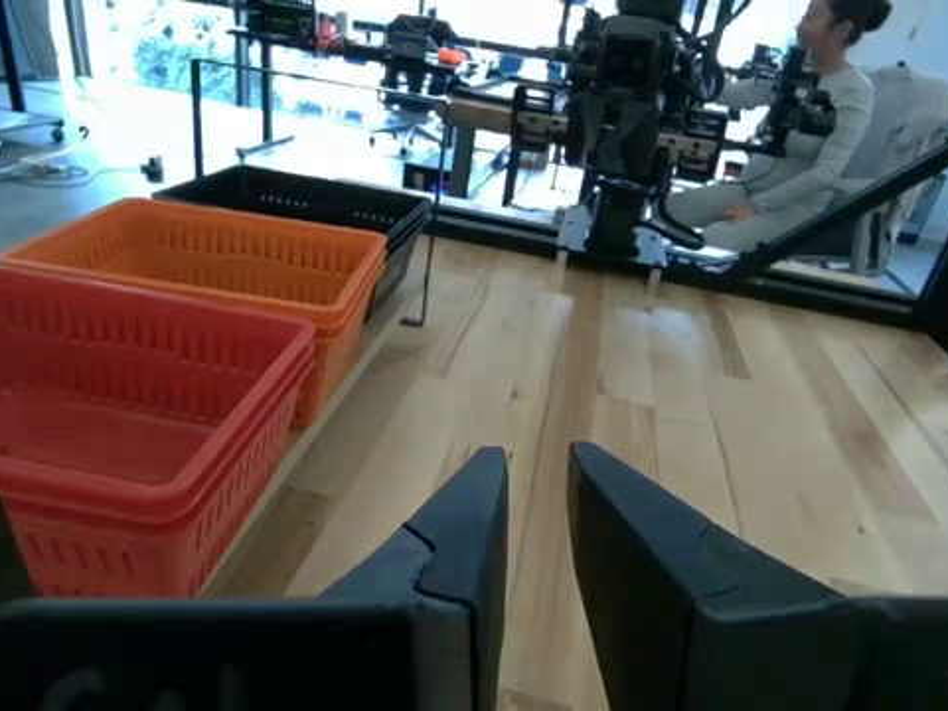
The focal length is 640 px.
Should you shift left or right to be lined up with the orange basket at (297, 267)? left
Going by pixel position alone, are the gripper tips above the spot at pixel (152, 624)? yes
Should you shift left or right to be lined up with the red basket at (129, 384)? left
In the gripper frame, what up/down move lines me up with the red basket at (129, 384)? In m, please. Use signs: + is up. -0.053
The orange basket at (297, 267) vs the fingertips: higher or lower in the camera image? higher
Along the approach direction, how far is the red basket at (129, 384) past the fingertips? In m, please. 0.170
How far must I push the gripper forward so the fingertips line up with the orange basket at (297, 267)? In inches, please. 10.6
